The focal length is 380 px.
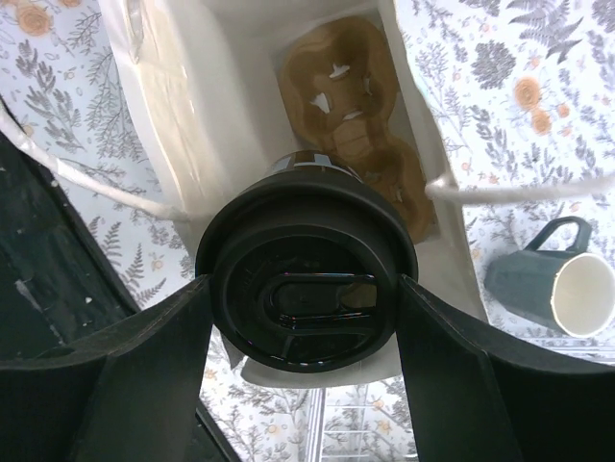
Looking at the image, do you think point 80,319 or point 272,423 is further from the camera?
point 272,423

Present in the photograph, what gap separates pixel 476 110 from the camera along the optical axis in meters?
0.456

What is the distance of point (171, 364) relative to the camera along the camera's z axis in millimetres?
99

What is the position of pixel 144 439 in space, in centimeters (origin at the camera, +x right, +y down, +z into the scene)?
(-3.7, 4.6, 8.4)

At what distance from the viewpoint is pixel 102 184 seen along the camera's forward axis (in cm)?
37.0

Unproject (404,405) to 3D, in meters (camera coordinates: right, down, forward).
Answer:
(0.116, 0.205, 0.452)

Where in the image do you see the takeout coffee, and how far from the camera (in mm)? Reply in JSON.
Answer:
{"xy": [307, 327], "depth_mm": 142}

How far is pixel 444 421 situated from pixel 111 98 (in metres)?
0.401

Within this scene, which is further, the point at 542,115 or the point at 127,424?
the point at 542,115

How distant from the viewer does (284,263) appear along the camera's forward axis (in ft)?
0.435

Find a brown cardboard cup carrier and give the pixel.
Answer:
(351, 106)

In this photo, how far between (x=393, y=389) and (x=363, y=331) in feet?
1.154

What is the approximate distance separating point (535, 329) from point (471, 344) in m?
0.494

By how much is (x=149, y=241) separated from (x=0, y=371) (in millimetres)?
358

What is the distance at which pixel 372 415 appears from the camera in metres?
0.444

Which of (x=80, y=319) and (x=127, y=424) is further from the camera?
(x=80, y=319)

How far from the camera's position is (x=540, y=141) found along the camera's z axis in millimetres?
478

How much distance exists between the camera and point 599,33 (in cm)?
49.0

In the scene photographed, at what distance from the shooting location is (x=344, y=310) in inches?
5.54
